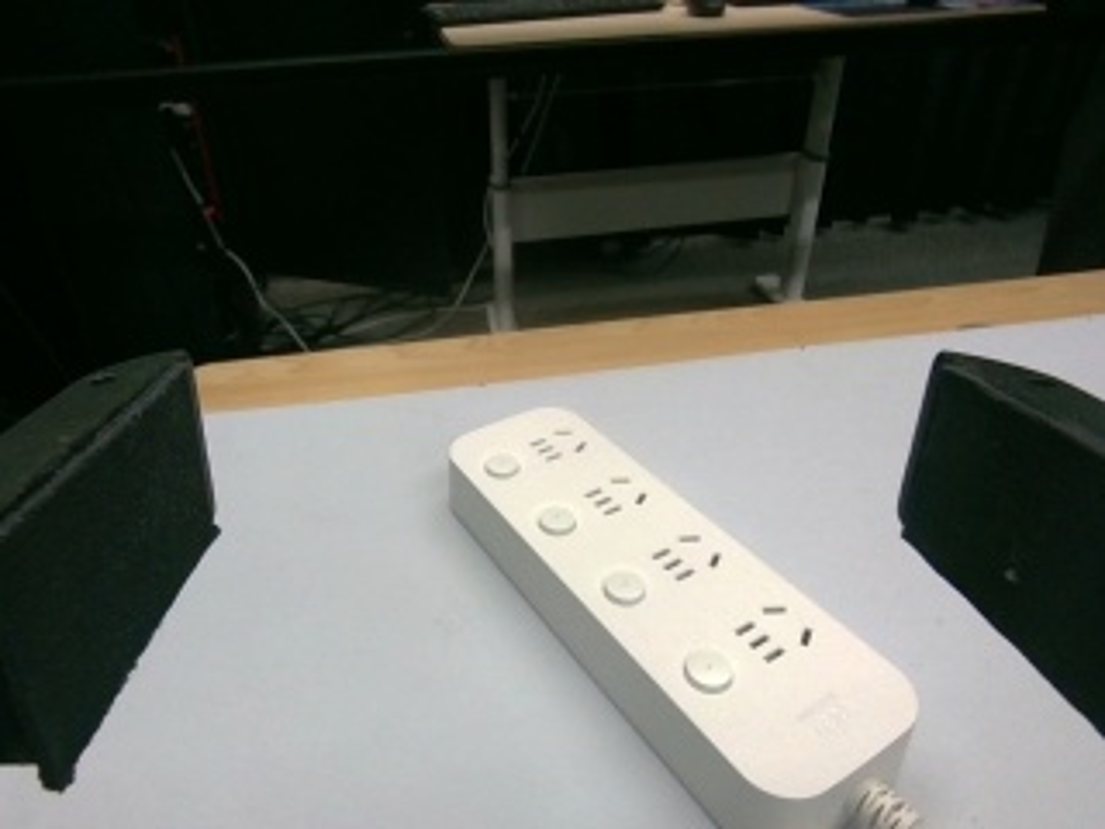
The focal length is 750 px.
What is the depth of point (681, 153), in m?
2.30
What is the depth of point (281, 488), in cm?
37.8
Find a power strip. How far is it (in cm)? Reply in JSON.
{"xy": [771, 709], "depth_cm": 22.7}
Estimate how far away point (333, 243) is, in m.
2.21
